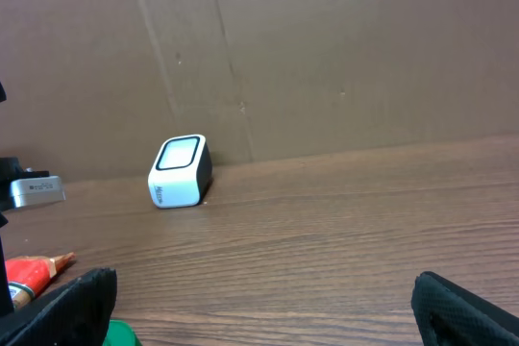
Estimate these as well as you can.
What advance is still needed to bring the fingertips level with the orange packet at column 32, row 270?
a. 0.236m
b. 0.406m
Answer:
a. 0.236m
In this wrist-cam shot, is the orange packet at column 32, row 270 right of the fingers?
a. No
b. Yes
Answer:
a. No
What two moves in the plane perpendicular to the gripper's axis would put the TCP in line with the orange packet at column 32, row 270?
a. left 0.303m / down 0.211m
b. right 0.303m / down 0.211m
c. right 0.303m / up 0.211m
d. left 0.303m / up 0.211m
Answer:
a. left 0.303m / down 0.211m
